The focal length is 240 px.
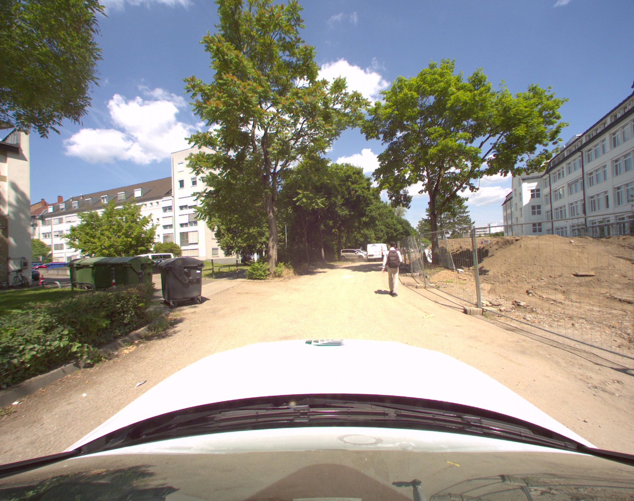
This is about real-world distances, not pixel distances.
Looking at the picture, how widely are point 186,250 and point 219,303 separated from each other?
3998 centimetres

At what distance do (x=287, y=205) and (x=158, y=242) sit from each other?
98.8 ft

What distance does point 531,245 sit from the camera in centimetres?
1161

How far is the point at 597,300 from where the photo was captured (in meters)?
6.08

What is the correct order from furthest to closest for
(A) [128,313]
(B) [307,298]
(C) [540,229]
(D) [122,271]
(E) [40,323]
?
1. (C) [540,229]
2. (D) [122,271]
3. (B) [307,298]
4. (A) [128,313]
5. (E) [40,323]

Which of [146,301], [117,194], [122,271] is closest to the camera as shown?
[146,301]

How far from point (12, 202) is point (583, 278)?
27.9m

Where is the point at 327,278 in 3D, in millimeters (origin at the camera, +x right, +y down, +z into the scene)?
(317, 1550, 12509)

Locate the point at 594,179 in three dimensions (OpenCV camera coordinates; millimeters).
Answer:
(43974, -11019, 38281)

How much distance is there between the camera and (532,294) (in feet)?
22.4

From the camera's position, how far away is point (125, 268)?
8.77 metres

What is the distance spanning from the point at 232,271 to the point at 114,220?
20126 millimetres

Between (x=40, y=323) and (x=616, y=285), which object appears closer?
(x=40, y=323)

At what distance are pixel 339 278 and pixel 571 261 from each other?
1012 cm

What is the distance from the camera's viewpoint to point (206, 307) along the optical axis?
22.5 feet

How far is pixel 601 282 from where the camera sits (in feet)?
29.4

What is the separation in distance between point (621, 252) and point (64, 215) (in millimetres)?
87613

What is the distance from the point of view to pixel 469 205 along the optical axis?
65075 millimetres

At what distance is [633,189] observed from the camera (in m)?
30.3

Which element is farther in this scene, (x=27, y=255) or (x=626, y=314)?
(x=27, y=255)

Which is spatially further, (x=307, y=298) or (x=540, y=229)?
(x=540, y=229)

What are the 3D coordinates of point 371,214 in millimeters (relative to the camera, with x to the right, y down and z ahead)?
(5320, -3655, 25221)

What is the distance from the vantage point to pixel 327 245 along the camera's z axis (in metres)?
35.1
